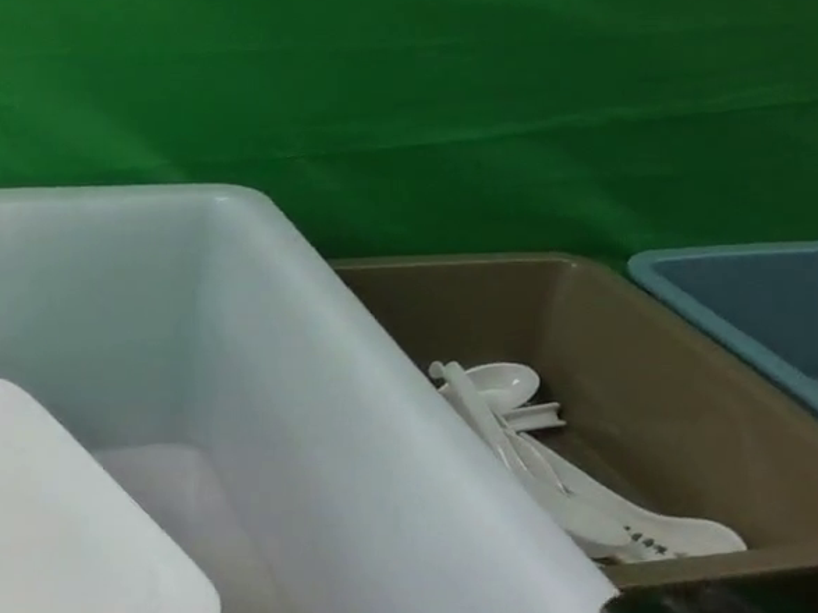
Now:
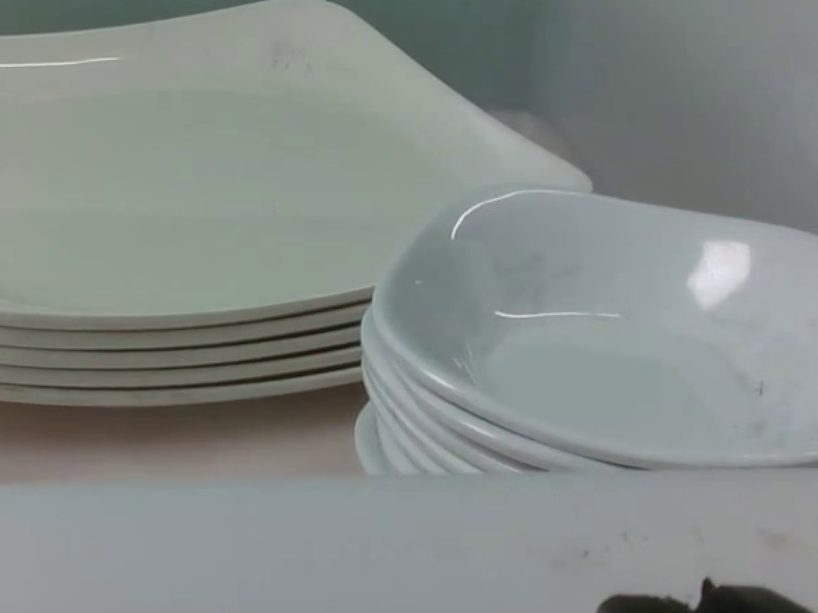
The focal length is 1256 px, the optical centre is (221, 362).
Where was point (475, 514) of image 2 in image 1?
out of view
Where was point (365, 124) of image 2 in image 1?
[40, 509]
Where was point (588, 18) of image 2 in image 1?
[229, 383]
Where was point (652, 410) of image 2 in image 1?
out of view
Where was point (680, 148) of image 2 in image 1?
[301, 529]
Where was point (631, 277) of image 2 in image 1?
out of view
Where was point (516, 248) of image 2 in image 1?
out of view
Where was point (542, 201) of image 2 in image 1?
out of view
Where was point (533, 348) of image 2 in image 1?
out of view
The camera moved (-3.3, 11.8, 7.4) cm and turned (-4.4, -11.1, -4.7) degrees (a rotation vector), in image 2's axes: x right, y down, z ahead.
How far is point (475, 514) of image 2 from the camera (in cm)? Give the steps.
In image 1: out of view, so can't triangulate
Depth by eye: about 14.1 cm
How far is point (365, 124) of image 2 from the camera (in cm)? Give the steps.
In image 1: (40, 509)
Lens distortion: small
Corrected for the turn = (40, 509) rotated by (4.4, 11.1, 4.7) degrees = (277, 406)
Shift in y = 406 - 124 = 282 px
Pixels from centre = 406 - 362 = 44 px
Depth = (focal length * move down - pixels from centre * move ahead) / shift = (1256 * 11.8 - 44 * 7.4) / 282 = (14820.8 - 325.6) / 282 = 14495.2 / 282 = 51.4 cm
